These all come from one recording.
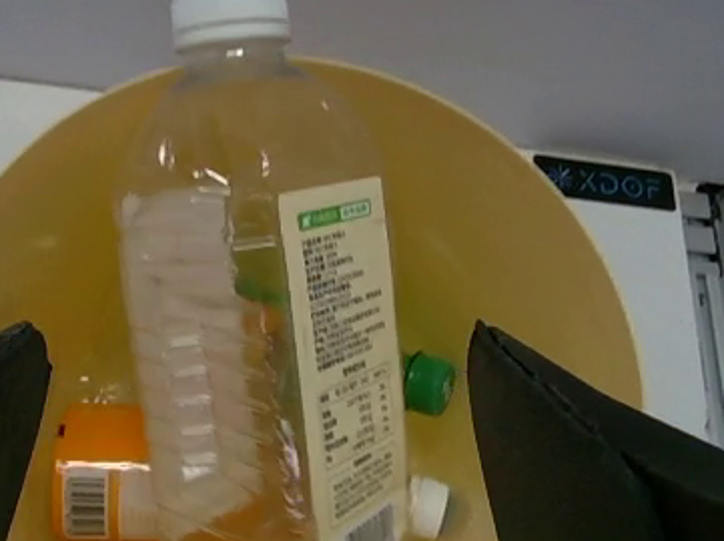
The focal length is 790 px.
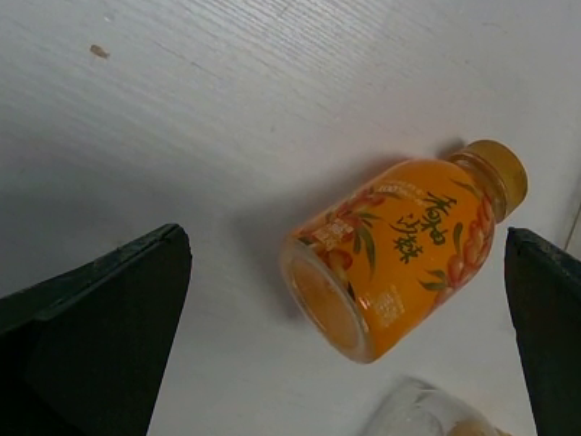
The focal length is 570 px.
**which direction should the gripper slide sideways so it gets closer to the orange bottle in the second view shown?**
right

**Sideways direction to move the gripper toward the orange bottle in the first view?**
left

